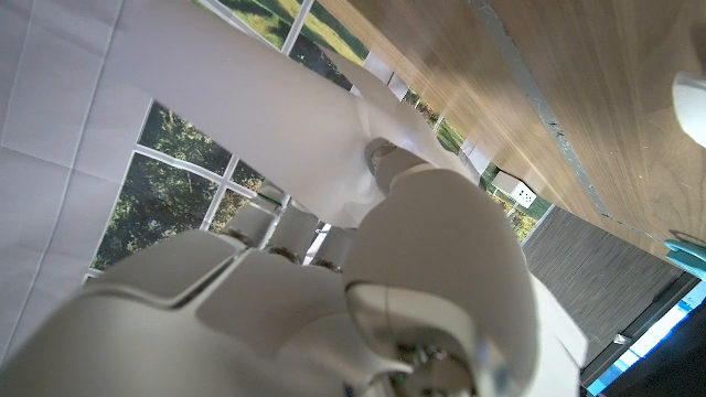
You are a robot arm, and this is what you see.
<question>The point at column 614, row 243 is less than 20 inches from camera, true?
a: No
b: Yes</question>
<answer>a: No</answer>
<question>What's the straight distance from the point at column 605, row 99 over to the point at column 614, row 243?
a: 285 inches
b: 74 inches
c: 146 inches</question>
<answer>b: 74 inches</answer>
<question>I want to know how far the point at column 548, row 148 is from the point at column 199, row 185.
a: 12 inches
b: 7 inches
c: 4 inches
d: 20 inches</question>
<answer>d: 20 inches</answer>
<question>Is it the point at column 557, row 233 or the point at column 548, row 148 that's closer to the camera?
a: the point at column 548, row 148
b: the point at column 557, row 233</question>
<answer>a: the point at column 548, row 148</answer>
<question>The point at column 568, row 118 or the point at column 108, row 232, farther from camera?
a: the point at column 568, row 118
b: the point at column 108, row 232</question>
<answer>b: the point at column 108, row 232</answer>
